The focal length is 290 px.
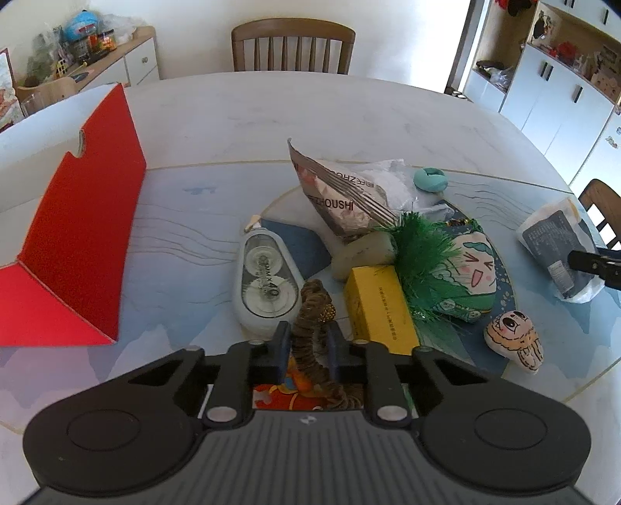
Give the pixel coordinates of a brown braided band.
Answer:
(314, 303)

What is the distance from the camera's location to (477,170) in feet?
1.095

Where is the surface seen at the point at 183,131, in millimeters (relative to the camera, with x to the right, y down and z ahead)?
(-163, -165, 330)

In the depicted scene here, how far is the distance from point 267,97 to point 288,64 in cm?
76.4

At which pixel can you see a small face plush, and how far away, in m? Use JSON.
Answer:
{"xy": [512, 338], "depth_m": 0.167}

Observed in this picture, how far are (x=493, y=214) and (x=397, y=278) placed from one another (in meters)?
0.197

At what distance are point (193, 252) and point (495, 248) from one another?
28.9cm

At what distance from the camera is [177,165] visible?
0.288m

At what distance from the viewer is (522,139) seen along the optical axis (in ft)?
1.436

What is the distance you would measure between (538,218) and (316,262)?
0.821 ft

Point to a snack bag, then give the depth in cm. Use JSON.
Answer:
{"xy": [342, 198], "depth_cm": 20.1}

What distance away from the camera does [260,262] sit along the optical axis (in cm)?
20.7

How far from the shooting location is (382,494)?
36 millimetres

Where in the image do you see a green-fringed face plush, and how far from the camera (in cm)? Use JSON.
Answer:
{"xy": [458, 272], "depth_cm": 17.2}

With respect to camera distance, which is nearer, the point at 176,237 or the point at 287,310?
the point at 287,310

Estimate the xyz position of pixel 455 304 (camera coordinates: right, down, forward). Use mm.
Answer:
(101, 31, 178)

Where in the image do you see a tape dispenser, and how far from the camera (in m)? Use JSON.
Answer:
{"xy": [266, 284], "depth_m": 0.196}

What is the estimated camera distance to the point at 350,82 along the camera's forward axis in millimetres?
460

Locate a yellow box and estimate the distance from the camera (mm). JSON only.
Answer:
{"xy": [380, 307], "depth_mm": 172}

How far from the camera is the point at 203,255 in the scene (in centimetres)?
22.4

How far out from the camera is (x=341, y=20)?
2.813ft

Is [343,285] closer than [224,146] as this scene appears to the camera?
Yes

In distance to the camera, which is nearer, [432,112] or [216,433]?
[216,433]
